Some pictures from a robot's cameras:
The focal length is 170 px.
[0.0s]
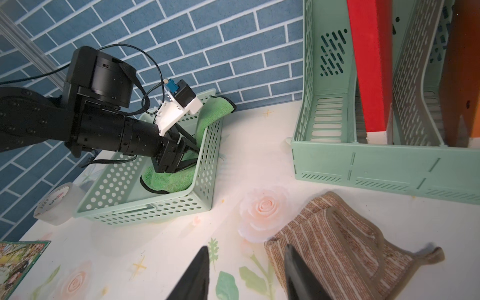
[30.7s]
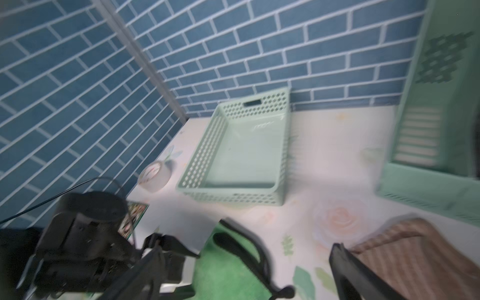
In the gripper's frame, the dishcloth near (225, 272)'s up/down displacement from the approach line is 25.1 cm down.
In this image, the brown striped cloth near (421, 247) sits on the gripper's right.
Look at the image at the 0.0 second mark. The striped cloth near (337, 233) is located 17.4 cm from the end effector's fingertips.
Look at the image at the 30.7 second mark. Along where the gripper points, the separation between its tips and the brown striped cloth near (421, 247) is 9.0 cm.
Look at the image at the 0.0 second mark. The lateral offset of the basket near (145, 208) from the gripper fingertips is 17.1 cm left.
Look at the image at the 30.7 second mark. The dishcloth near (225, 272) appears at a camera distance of 32.9 cm.
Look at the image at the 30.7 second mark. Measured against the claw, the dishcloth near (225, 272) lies left.
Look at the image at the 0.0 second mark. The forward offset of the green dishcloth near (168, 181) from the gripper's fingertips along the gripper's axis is 26.0 cm.
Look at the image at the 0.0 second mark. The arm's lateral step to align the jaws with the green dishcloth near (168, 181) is 17.2 cm left.
